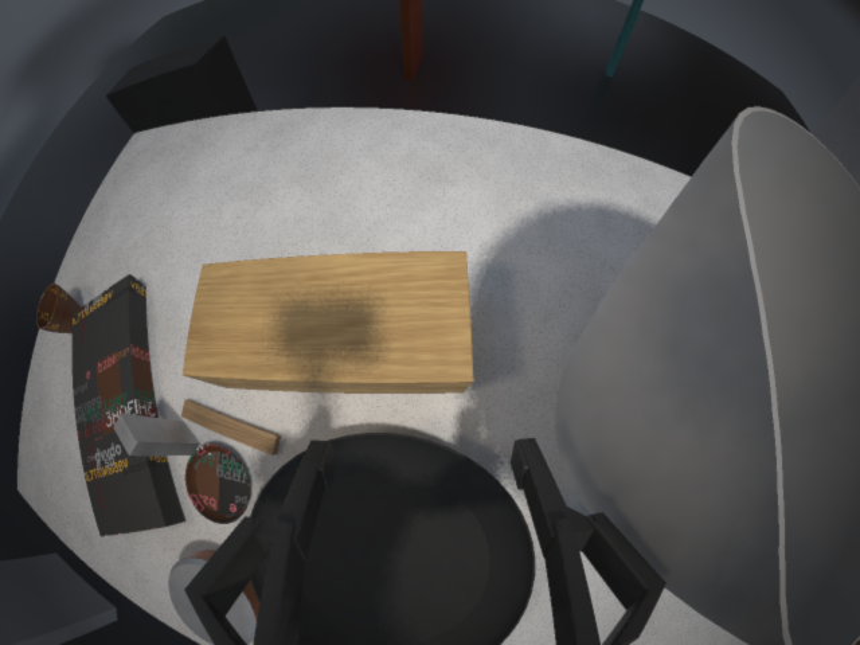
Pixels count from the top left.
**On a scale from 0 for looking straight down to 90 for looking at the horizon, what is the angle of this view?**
18°.

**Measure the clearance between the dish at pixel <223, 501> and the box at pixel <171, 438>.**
5 mm.

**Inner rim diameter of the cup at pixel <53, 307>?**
51 mm.

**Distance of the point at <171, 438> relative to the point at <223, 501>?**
65 mm.

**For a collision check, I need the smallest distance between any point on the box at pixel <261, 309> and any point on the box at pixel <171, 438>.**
53 mm.

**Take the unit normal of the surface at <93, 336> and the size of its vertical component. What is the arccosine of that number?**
0°.

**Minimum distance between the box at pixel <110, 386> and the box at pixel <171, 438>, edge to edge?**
18 mm.

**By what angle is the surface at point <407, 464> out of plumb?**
61°.

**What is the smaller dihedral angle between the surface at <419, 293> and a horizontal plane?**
0°.

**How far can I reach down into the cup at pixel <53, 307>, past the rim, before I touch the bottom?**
45 mm.

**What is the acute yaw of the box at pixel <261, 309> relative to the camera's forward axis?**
89°.

